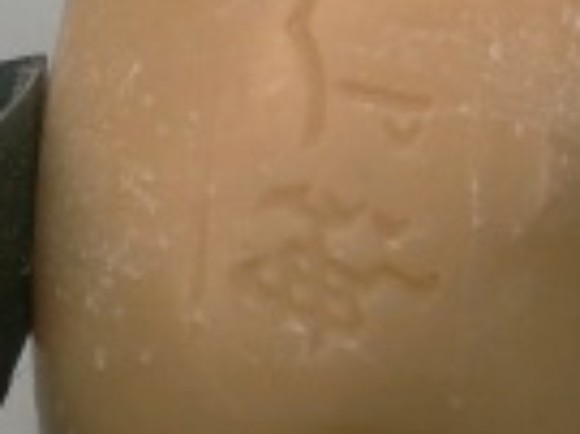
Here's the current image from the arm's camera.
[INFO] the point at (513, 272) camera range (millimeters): 79
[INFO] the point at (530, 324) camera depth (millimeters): 80
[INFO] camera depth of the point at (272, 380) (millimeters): 75
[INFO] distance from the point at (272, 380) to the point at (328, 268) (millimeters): 10
